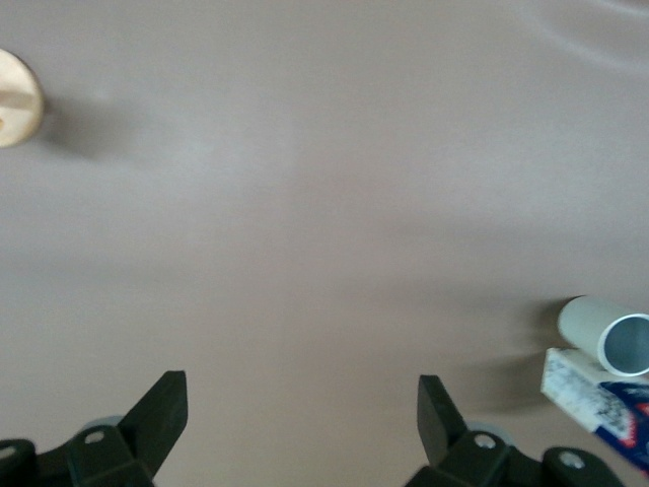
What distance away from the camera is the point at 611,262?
1.867ft

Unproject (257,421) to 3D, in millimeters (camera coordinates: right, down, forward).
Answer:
(-110, 269, 607)

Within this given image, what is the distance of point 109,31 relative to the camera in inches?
20.47

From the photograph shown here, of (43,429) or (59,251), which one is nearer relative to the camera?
(59,251)

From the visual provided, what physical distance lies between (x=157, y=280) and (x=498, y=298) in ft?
1.64

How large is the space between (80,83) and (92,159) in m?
0.10

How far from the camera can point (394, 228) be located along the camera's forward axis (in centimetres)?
56.1

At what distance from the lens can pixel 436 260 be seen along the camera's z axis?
0.57 metres

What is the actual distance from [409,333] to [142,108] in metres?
0.49

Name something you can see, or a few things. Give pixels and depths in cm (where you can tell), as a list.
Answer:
- cup [607, 335]
- milk [599, 402]: 48.5 cm

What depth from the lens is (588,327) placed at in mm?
513

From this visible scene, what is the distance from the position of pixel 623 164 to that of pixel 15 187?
33.78 inches

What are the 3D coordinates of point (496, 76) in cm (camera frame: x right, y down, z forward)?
(22.9, -23.2, 52.9)

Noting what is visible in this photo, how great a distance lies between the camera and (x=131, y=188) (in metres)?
0.55

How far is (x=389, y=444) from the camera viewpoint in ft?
2.01

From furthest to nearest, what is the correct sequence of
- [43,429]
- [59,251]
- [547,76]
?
[43,429]
[59,251]
[547,76]

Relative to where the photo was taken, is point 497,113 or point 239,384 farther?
point 239,384

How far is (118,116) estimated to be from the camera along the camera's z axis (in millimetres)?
537
